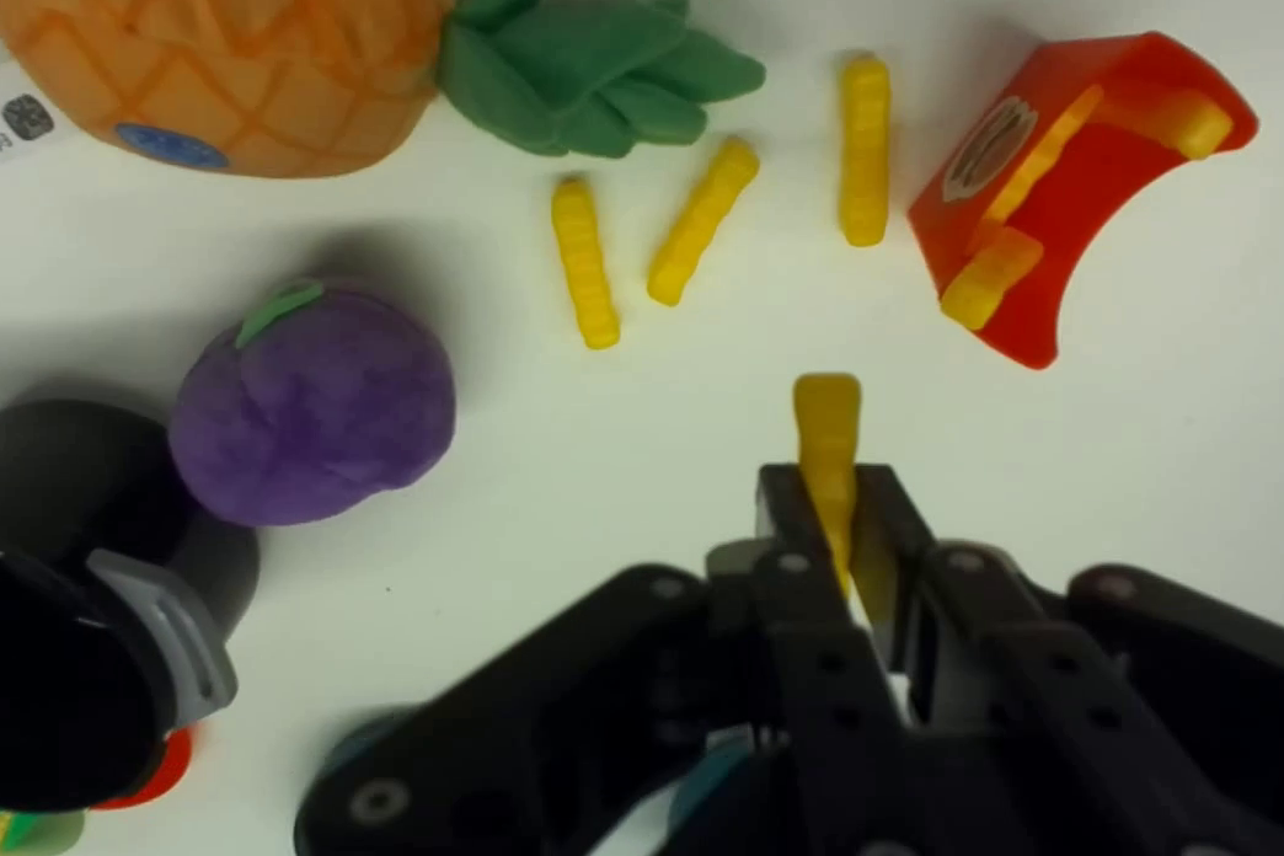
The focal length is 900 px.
measured depth of the purple toy eggplant: 24.9 cm
measured depth of the toy pineapple at (263, 73): 18.9 cm
the purple toy eggplant measured width: 8.0 cm
